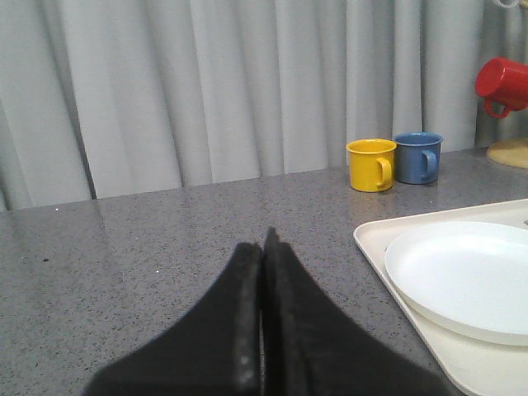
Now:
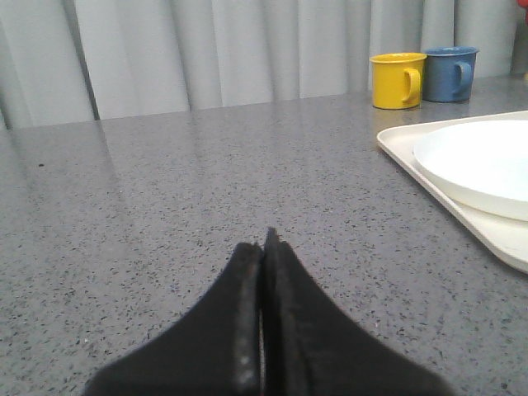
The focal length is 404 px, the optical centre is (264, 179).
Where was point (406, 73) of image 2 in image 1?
[378, 163]
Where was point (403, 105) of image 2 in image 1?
[378, 188]
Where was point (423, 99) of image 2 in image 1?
[396, 180]
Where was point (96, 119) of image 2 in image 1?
[94, 198]
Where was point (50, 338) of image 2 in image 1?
out of view
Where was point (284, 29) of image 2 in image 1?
[268, 113]
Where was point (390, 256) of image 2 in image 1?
hidden
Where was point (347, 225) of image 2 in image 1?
hidden
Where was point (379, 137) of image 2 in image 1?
[355, 234]
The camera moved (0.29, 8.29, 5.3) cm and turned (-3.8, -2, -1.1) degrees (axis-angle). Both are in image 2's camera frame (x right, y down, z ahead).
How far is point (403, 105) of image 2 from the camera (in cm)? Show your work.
Same point in image 1: (378, 188)
Lens distortion: small
With the camera's turn undone = (378, 188) rotated by (3.8, 2, 1.1) degrees = (394, 163)
Parallax in y = 163 - 105 = 58 px
Pixels from centre = 163 - 179 = -16 px
Depth = (focal length × move down - pixels from centre × move ahead) / parallax = (404 × 8.29 - (-16) × 5.3) / 58 = (3349.16 - (-84.8)) / 58 = 3433.96 / 58 = 59.2 cm
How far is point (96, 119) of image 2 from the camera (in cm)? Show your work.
Same point in image 1: (94, 198)
Lens distortion: small
With the camera's turn undone = (94, 198) rotated by (3.8, 2, 1.1) degrees = (110, 168)
Parallax in y = 168 - 119 = 49 px
Pixels from centre = 168 - 179 = -11 px
Depth = (focal length × move down - pixels from centre × move ahead) / parallax = (404 × 8.29 - (-11) × 5.3) / 49 = (3349.16 - (-58.3)) / 49 = 3407.46 / 49 = 69.5 cm
